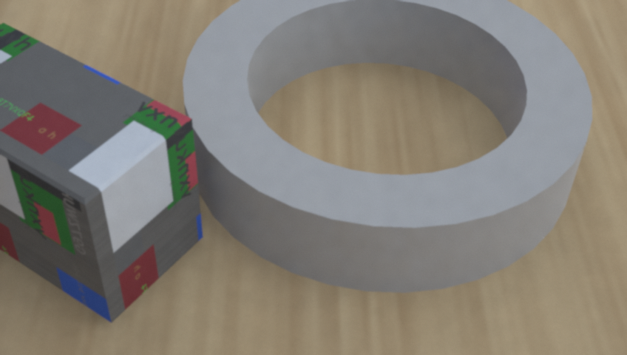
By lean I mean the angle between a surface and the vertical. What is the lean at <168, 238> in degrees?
0°
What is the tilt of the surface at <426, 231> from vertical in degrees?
0°
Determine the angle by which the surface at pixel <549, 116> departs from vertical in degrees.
90°
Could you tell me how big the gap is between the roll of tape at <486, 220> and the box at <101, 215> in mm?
7 millimeters
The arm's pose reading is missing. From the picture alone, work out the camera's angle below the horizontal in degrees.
45°
